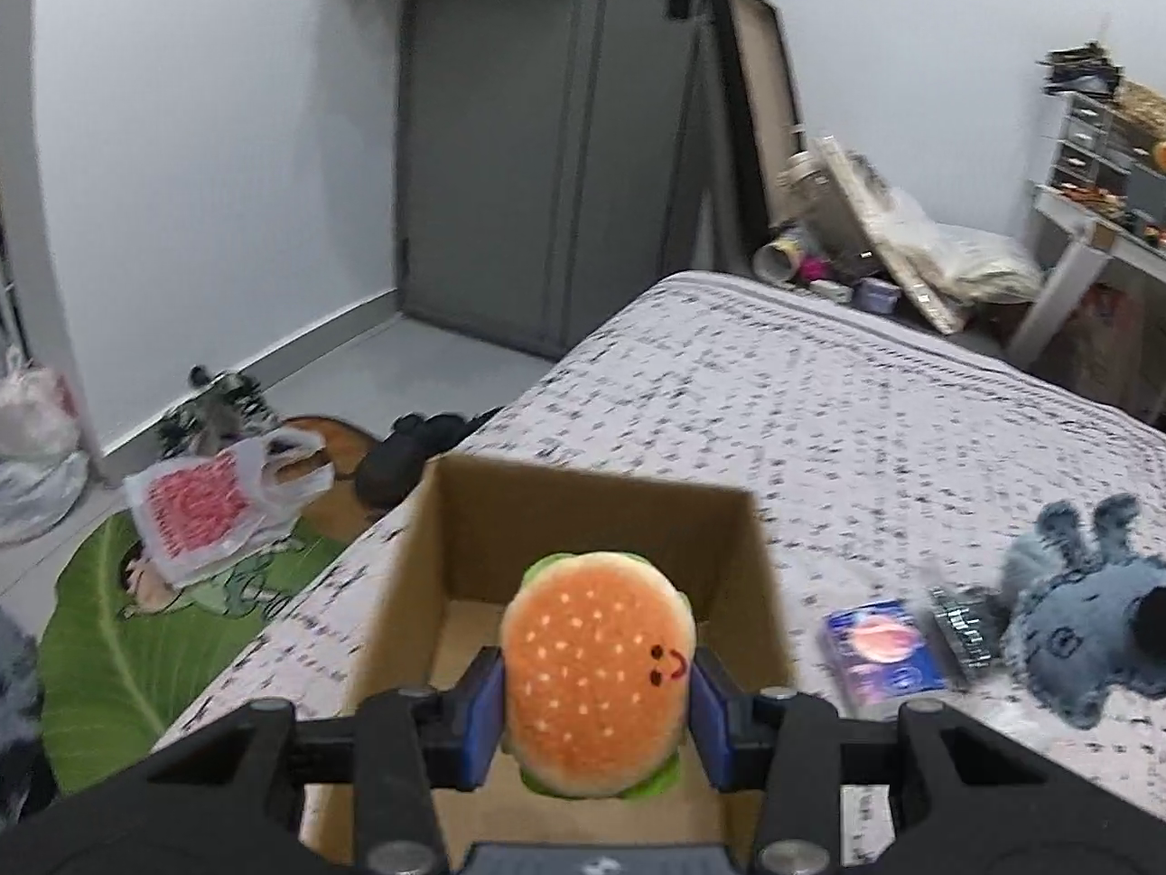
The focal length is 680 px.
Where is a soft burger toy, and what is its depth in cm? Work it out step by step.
Position in the image: (600, 635)
Opposite edges: (593, 553), (607, 796)
Apparent size = √((607 - 593)² + (796 - 553)²) = 243 px
True size ≈ 5.7 cm
Distance from the camera = focal length · true size / apparent size = 680 · 5.7 / 243 = 16.0 cm
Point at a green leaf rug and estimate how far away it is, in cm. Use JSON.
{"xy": [128, 648], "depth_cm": 78.5}
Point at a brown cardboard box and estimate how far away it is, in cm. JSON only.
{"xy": [489, 517], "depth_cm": 32.7}
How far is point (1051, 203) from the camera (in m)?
0.79
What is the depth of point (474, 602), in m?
0.36
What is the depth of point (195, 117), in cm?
91.4
